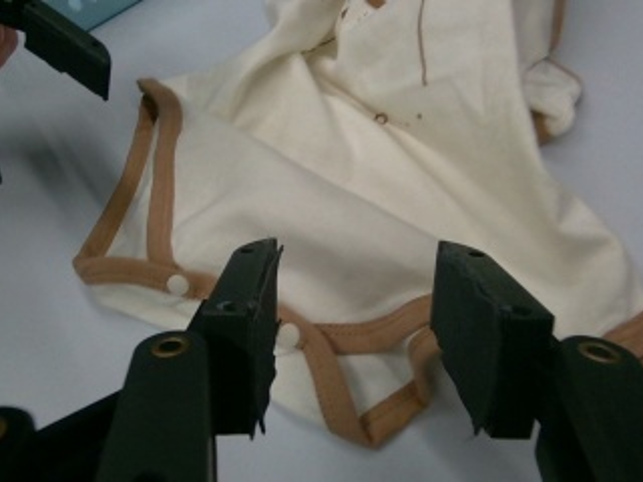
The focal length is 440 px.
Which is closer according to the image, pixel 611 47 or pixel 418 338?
pixel 418 338

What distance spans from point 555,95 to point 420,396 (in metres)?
0.160

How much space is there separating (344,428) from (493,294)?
0.091 metres

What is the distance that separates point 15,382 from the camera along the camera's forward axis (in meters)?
0.185

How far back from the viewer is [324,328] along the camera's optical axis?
16.9 centimetres

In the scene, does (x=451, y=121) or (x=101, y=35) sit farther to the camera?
(x=101, y=35)

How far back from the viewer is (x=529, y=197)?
0.560ft

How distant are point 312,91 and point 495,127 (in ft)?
0.345

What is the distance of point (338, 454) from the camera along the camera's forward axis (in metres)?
0.146

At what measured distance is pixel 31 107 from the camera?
0.305m

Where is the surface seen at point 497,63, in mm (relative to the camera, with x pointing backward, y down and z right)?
(-168, -68, 68)

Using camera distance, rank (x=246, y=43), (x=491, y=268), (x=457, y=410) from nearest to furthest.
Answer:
1. (x=491, y=268)
2. (x=457, y=410)
3. (x=246, y=43)

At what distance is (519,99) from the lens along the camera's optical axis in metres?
0.162

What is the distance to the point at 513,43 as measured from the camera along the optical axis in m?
0.164

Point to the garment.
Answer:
(370, 201)

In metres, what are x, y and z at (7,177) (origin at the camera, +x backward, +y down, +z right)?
(-0.265, -0.039, -0.195)

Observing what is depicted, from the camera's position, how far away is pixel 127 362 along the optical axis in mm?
180
